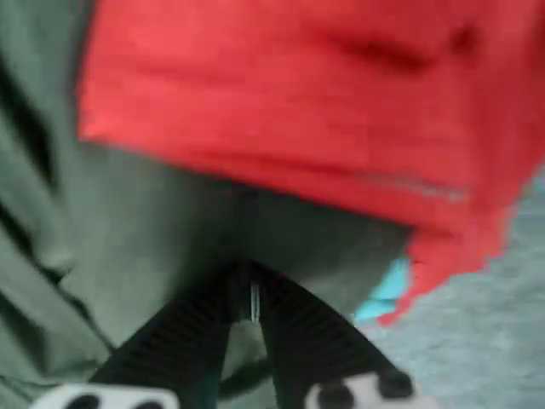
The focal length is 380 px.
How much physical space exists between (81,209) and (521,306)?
18.4 cm

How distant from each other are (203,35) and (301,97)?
1.03 inches

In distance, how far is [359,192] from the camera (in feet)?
0.336

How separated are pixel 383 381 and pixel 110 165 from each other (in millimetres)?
77

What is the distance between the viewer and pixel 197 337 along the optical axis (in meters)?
0.092

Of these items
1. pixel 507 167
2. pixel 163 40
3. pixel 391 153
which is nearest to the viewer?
pixel 163 40

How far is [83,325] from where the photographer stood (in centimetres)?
11.6

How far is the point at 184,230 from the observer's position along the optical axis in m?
0.100

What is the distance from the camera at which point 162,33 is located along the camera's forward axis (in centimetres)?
8.0

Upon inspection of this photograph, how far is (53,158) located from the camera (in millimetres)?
94

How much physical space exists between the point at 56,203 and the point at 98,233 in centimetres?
1.2

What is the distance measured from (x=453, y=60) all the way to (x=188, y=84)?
6.7cm

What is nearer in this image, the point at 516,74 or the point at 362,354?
the point at 362,354

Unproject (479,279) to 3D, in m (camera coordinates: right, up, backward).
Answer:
(0.090, -0.032, -0.167)

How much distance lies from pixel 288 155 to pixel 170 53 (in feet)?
0.115

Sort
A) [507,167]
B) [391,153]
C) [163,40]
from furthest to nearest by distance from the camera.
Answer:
[507,167] → [391,153] → [163,40]

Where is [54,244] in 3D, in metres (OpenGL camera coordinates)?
(-0.058, -0.010, -0.102)

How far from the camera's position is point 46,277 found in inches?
4.25

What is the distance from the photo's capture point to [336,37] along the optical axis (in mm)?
90

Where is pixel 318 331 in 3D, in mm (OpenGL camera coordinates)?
(11, -30, -93)

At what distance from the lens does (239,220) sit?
103 mm

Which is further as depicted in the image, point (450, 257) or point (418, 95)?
point (450, 257)

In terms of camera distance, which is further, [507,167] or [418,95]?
[507,167]
